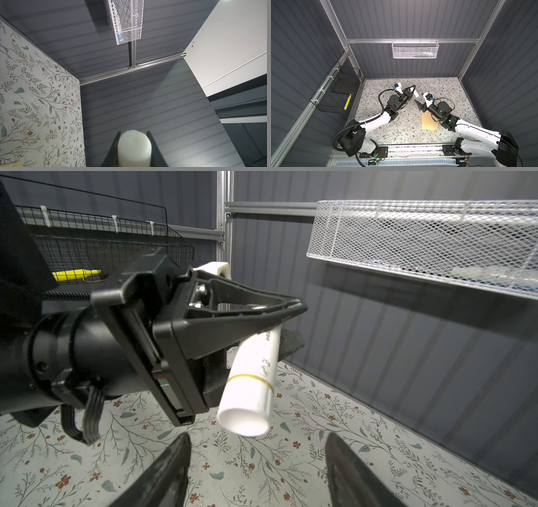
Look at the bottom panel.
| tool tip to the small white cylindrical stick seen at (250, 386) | 3.0 cm |
